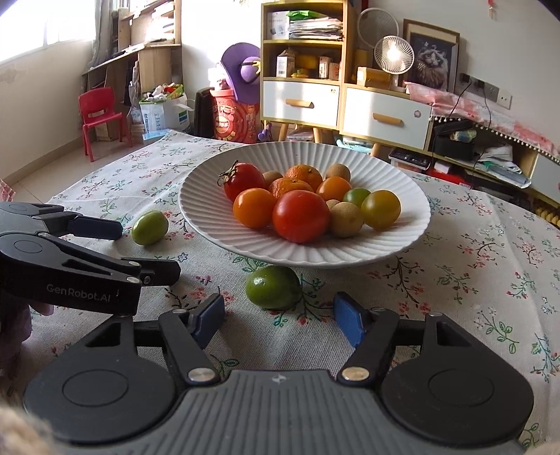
Question: What's the camera depth reading for the point at [343, 73]? Answer in meters. A rough figure will do. Just the number.
Answer: 0.89

Question: What's the straight distance from the point at [230, 115] over to the point at [163, 56]? Answer in meters. A rough figure will do. Just the number.
Answer: 0.81

Question: The point at [349, 330]: less than 0.05 m from camera? Reply YES or NO.
Answer: NO

